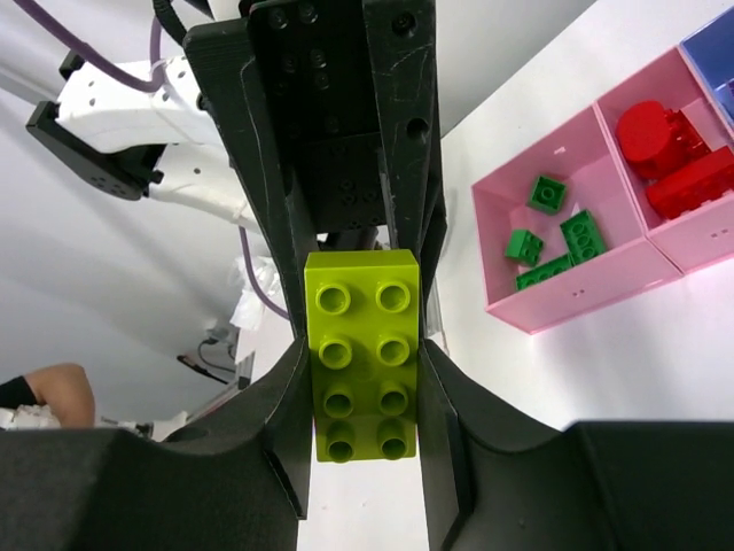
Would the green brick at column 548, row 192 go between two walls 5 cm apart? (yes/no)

yes

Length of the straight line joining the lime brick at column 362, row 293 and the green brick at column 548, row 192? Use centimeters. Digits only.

42.2

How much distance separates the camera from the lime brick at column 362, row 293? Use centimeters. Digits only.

12.5

